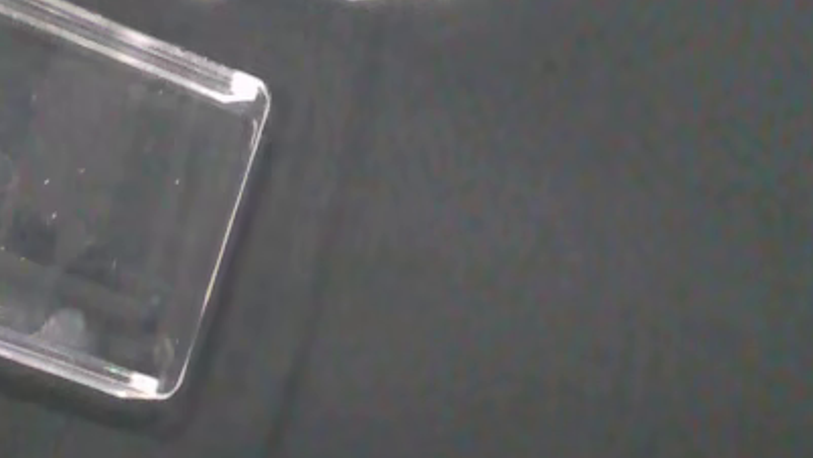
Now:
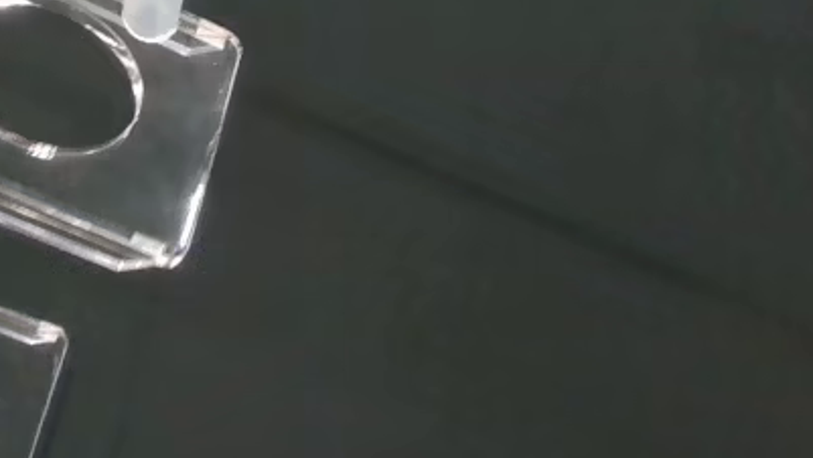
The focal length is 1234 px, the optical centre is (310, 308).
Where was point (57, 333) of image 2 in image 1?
[256, 88]
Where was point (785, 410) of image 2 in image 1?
out of view
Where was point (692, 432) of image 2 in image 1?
out of view
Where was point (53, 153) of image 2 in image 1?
out of view
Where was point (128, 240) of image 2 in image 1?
out of view
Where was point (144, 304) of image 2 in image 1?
[372, 49]
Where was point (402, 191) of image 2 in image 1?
out of view
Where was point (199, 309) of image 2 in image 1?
[445, 55]
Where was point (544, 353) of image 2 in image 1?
out of view
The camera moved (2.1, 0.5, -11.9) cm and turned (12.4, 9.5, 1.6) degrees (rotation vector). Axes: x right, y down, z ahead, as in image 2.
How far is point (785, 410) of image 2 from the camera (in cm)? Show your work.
Same point in image 1: out of view, so can't triangulate
Estimated depth ≈ 62.2 cm
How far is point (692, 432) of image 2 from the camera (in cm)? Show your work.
Same point in image 1: out of view, so can't triangulate
Estimated depth ≈ 58.5 cm
